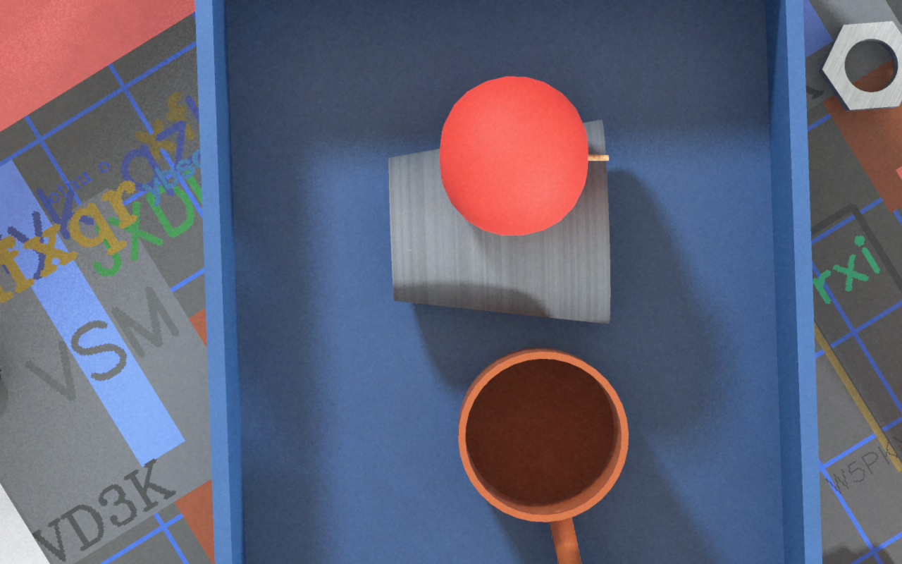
the cup at pixel (495, 262) depth from viewpoint (m): 1.84
depth of the nut at pixel (837, 66) (m): 1.90
camera-to-spot at pixel (320, 130) distance (m): 1.92
Euclidean distance the nut at pixel (837, 66) to the cup at pixel (495, 262) (m): 0.19
